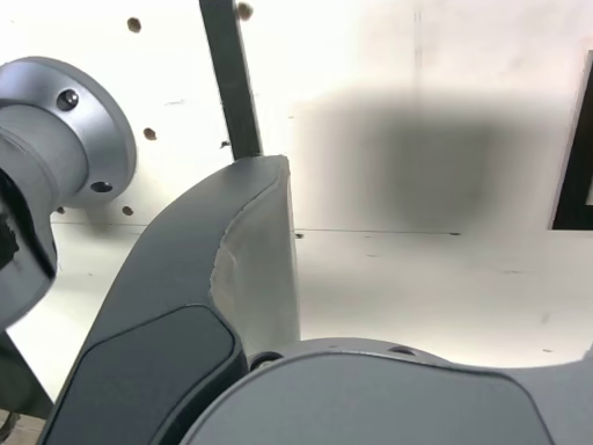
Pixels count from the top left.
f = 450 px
Q: Please report the distance between the lens and the spot at pixel (431, 343).
A: 35.0 cm.
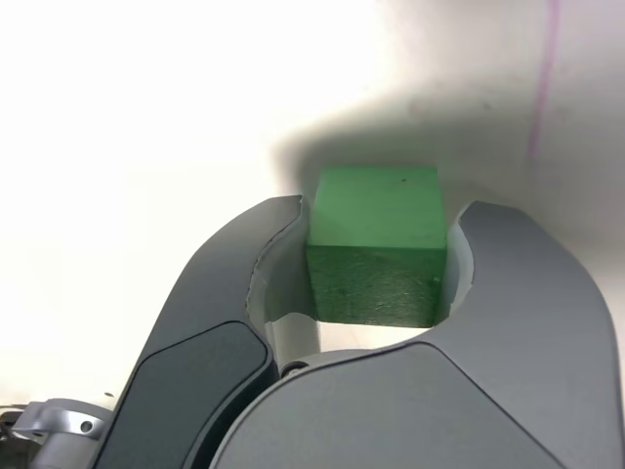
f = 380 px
Q: Please report the distance between the lens and the green cube at (379, 243).
A: 10.3 cm.
